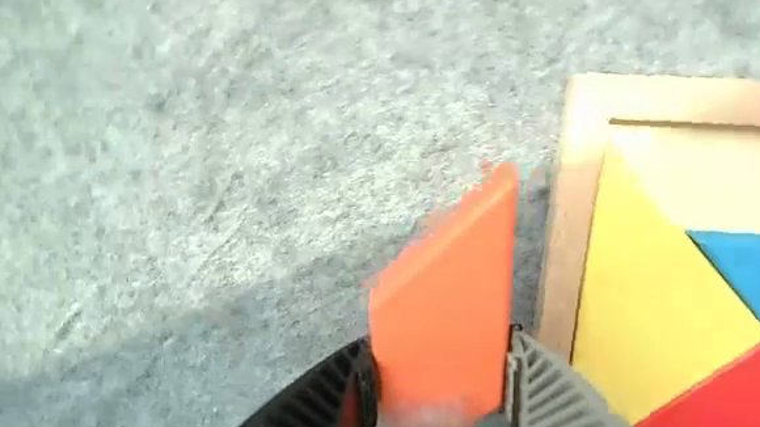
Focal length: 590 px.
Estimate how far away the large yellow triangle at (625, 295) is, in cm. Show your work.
Actual size ≈ 3.6 cm
Edges: (576, 337), (691, 242)
Apparent size = √((691 − 576)² + (337 − 242)²) = 149 px
Distance from the camera = focal length × actual size ÷ apparent size = 590 × 3.6 ÷ 149 = 14.3 cm
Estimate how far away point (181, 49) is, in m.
0.145
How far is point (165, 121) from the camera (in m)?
0.151
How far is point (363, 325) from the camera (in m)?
0.168
